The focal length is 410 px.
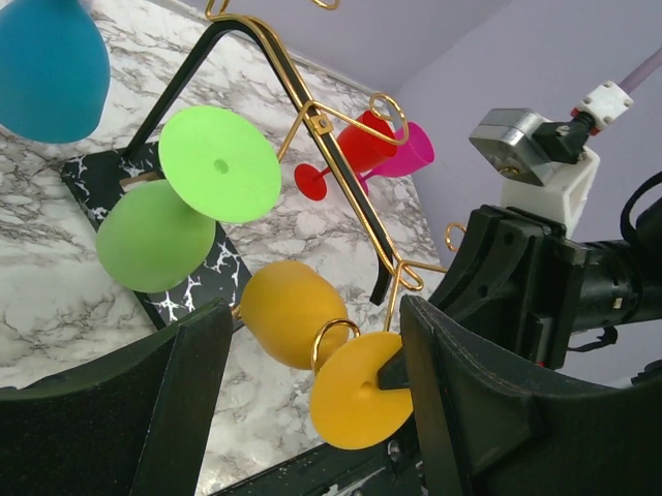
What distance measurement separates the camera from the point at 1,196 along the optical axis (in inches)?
15.66

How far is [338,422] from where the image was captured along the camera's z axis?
231 millimetres

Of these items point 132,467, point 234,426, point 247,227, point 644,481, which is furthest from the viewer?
point 247,227

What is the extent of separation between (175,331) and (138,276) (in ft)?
0.749

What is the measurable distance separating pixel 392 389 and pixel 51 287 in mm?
358

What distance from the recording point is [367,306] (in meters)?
0.714

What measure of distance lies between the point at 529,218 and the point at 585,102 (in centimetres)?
6.5

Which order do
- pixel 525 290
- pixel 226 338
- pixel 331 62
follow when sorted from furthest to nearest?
pixel 331 62
pixel 525 290
pixel 226 338

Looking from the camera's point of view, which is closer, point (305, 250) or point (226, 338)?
point (226, 338)

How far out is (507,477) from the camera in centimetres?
6.6

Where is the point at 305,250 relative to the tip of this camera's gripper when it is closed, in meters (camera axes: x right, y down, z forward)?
(-0.040, -0.023, 0.510)

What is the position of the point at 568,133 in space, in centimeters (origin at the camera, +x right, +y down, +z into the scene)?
(11.8, -6.0, 20.2)

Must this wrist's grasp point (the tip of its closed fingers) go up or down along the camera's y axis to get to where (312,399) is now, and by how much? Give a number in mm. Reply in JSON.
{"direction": "down", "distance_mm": 62}

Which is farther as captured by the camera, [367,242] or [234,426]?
[367,242]

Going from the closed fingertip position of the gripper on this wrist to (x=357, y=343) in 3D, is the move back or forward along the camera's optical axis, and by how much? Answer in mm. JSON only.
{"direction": "forward", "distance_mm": 75}

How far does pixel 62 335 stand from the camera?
0.391 meters

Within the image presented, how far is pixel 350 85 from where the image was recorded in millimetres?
970

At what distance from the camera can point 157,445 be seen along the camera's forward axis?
86 millimetres

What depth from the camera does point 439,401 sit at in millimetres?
99

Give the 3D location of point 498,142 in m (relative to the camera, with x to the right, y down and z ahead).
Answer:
(0.088, -0.060, 0.218)

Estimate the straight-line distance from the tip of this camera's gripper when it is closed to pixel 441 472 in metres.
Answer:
0.070

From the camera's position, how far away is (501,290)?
22.2cm

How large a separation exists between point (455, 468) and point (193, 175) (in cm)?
19.3

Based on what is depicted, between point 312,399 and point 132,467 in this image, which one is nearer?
point 132,467

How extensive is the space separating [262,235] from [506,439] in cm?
56.7

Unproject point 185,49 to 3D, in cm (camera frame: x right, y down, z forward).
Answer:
(-23.9, -32.7, 64.3)

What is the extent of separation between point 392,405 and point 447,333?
15.9cm
